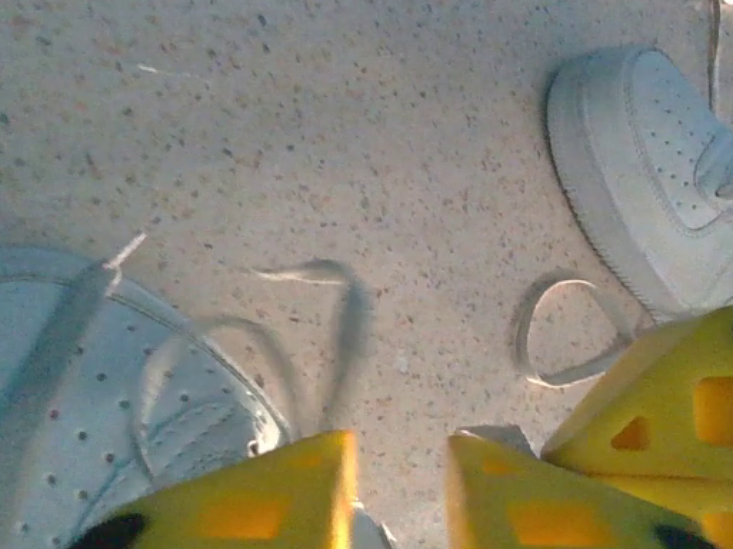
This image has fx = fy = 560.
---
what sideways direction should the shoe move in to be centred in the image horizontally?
left
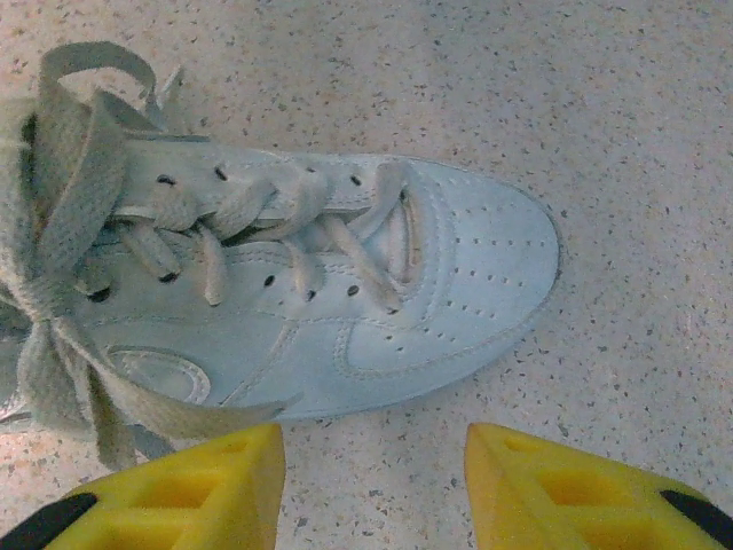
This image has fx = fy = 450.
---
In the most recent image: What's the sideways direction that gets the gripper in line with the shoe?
left
